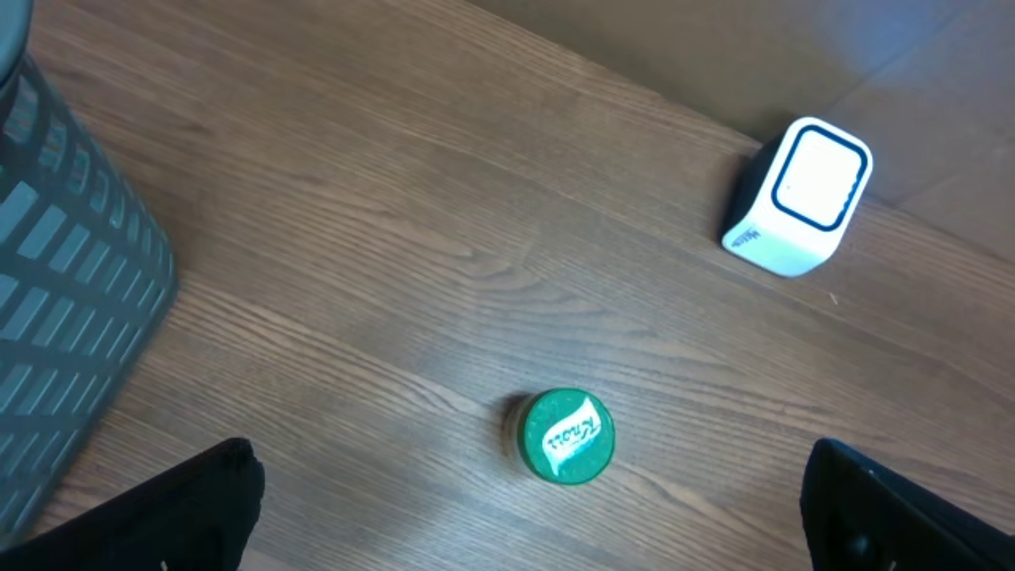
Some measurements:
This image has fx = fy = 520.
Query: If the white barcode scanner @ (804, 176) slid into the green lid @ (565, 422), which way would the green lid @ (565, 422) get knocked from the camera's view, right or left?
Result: Left
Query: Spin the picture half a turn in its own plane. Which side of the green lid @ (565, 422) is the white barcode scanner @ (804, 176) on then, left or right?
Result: Left
